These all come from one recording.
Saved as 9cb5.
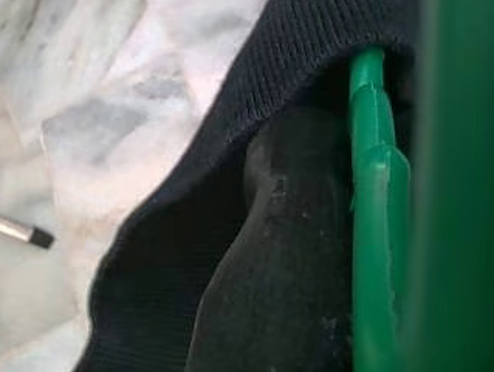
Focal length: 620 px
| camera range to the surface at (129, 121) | 97.4 centimeters |
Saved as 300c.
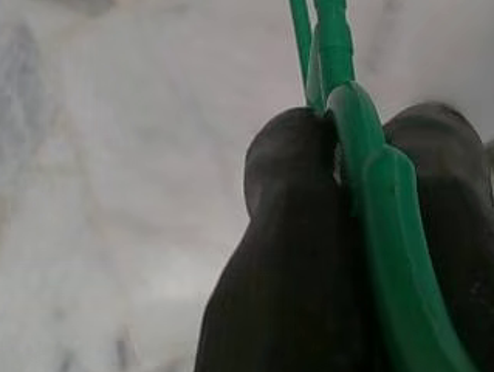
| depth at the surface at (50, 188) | 71.6 centimeters |
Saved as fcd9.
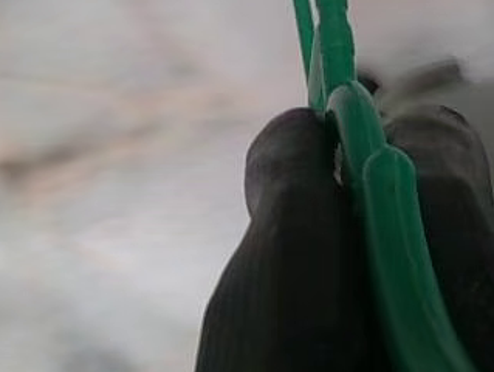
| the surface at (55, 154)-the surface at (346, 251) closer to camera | the surface at (346, 251) |
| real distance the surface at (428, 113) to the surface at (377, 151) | 2.1 centimeters |
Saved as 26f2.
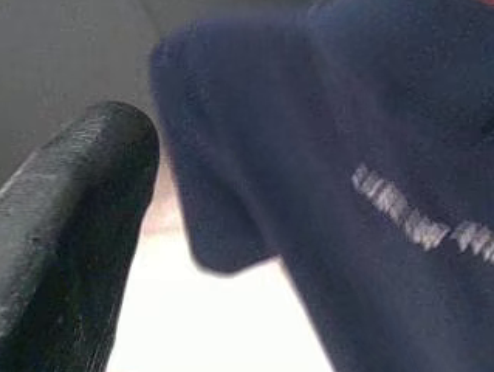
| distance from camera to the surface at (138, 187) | 8.9 centimeters |
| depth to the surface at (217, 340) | 96.2 centimeters |
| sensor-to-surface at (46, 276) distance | 6.4 centimeters |
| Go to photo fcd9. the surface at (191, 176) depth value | 63.9 centimeters |
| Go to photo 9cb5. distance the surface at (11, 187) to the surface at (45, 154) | 7.4 centimeters |
